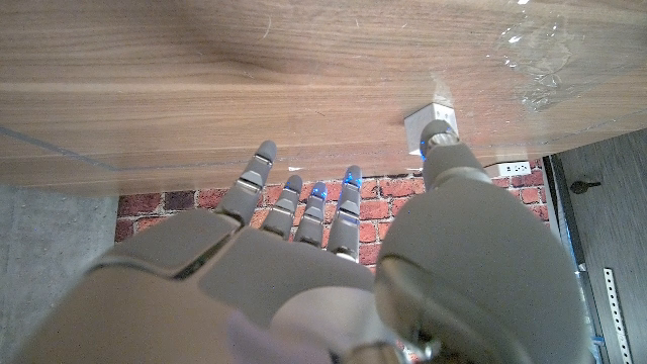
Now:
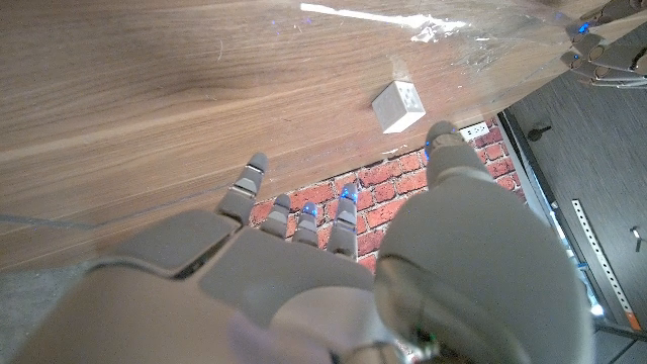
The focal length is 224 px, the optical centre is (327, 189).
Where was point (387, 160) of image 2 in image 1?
[412, 175]
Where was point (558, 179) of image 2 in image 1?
[594, 241]
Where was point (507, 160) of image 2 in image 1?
[543, 208]
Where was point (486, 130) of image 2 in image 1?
[527, 171]
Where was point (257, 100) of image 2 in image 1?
[294, 87]
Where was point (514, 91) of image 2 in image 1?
[571, 138]
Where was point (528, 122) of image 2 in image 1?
[575, 173]
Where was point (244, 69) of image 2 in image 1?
[287, 52]
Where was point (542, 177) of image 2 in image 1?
[576, 234]
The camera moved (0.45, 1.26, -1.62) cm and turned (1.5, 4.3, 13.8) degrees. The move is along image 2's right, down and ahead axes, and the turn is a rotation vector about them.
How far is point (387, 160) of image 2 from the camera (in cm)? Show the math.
Match in image 1: (412, 175)
Lens distortion: small
Without the rotation = (412, 175) rotated by (-1.5, -4.3, -13.8) degrees = (388, 164)
Parallax in y = 164 − 160 = 4 px, too small to triangulate
Estimated depth ≈ 87.2 cm
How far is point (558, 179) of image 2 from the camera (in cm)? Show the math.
Match in image 1: (594, 241)
Lens distortion: small
Without the rotation = (594, 241) rotated by (-1.5, -4.3, -13.8) degrees = (562, 184)
Parallax in y = 184 − 179 = 5 px, too small to triangulate
Estimated depth ≈ 169.9 cm
